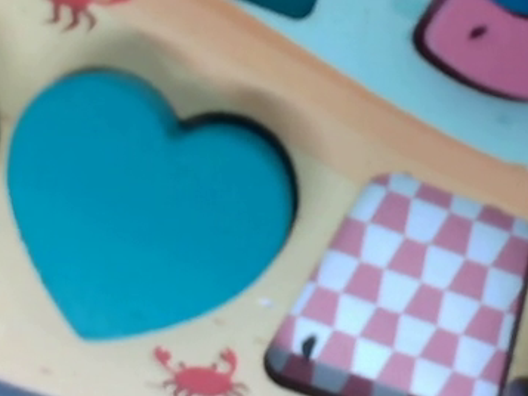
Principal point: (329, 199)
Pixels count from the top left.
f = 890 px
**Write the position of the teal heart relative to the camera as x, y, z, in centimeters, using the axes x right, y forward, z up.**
-1.9, 9.0, 0.0

